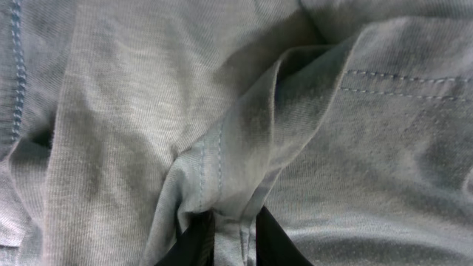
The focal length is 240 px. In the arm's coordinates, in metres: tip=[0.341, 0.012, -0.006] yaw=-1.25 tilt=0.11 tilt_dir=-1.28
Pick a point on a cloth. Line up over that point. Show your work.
Cloth: at (222, 106)
Spot straight below the gripper: (234, 218)
Gap right in the picture ≈ -0.004 m
Gap up in the picture ≈ 0.046 m
Picture right, in the arm's axes = (cos(yaw), sin(yaw)) = (cos(-1.25), sin(-1.25)) = (0.315, -0.949)
Picture up, in the arm's axes = (-sin(yaw), cos(yaw)) = (0.949, 0.315)
Move = gap right · picture right + gap up · picture up = -0.004 · (0.315, -0.949) + 0.046 · (0.949, 0.315) = (0.042, 0.018) m
New position = tip + move = (0.341, 0.012) + (0.042, 0.018) = (0.383, 0.030) m
Length of the move = √(0.042² + 0.018²) = 0.046 m
Already lined up (within 0.02 m)? 0.046 ≥ 0.02, so no
